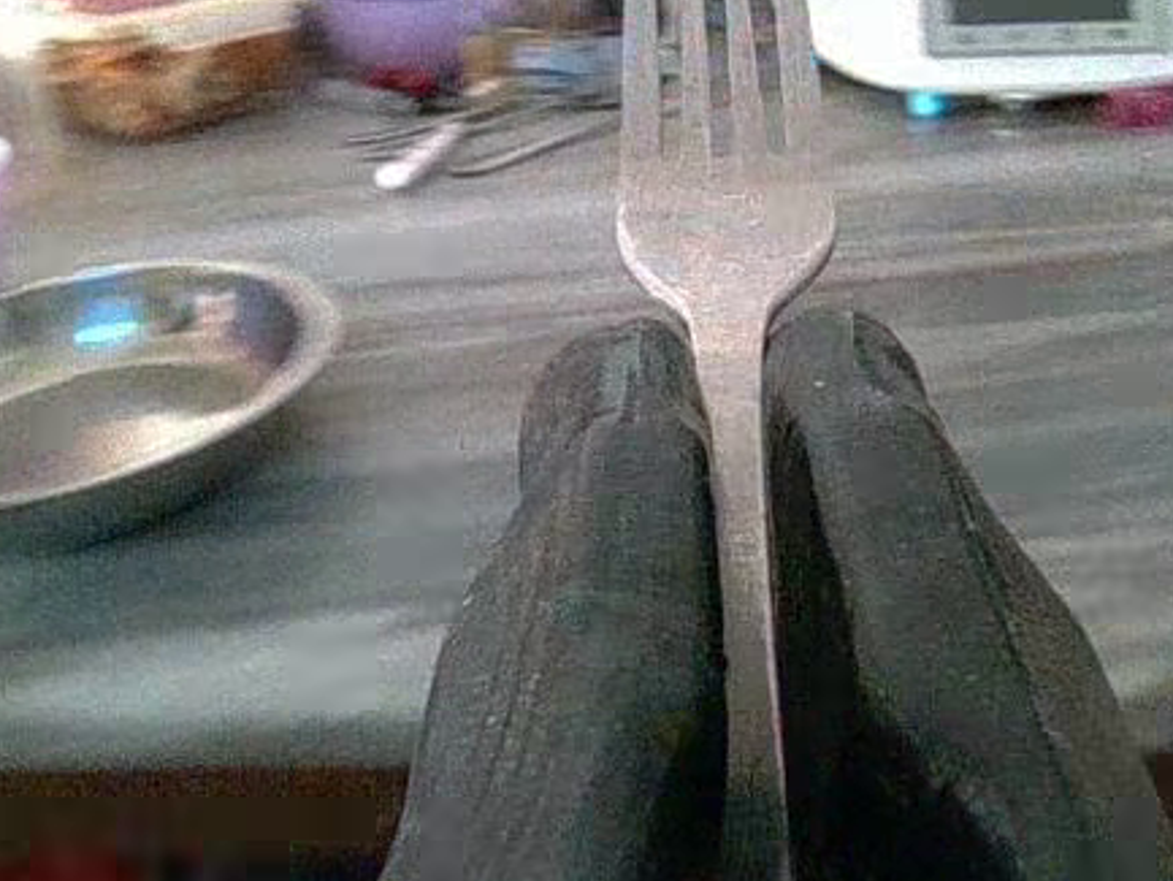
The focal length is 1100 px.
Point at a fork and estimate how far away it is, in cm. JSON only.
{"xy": [724, 231], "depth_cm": 11.3}
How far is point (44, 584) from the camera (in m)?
0.262
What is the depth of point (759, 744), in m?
0.073
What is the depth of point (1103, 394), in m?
0.315
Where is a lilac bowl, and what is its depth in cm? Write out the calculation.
Pixel: (423, 1)
Edges: (321, 10), (513, 10)
Size in the image = 513 - 321 = 192 px
True size ≈ 11.7 cm
Distance = focal length * true size / size in the image = 1100 * 11.7 / 192 = 67.0 cm
